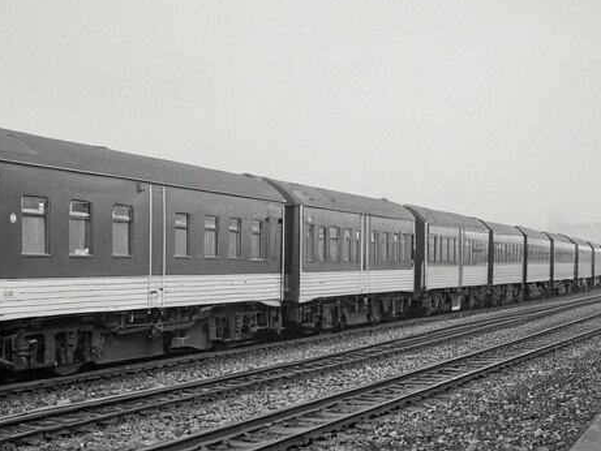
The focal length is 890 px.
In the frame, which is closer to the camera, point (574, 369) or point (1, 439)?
point (1, 439)

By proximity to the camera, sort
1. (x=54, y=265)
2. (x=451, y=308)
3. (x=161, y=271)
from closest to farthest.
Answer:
(x=54, y=265) < (x=161, y=271) < (x=451, y=308)

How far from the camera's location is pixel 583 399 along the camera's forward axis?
13.1m

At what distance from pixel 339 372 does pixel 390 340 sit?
17.7 ft

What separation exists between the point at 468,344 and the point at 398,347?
2.18 m

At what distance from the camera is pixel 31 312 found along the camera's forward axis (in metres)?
12.7

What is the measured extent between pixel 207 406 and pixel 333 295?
1161 centimetres

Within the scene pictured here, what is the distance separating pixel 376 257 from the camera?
86.9 feet

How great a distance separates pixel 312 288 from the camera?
867 inches

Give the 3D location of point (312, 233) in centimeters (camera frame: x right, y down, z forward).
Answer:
(29, 21, 2234)

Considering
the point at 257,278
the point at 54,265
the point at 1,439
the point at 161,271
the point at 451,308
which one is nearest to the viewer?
the point at 1,439

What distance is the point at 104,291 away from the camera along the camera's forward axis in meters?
14.5

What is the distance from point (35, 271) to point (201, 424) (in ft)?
12.7

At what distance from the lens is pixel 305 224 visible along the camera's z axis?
21860 millimetres

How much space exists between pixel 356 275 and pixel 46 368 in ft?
39.1

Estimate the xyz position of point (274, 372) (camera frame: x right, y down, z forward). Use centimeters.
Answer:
(-45, 252, 1523)

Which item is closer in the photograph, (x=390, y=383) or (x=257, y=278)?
(x=390, y=383)

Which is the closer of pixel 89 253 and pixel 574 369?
pixel 89 253

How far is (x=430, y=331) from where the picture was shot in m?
23.8

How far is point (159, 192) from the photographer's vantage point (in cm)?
1600

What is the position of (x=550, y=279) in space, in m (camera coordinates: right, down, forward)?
(14.00, 3.04, 50.36)

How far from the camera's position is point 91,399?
1202 cm

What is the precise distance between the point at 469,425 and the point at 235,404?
315 cm
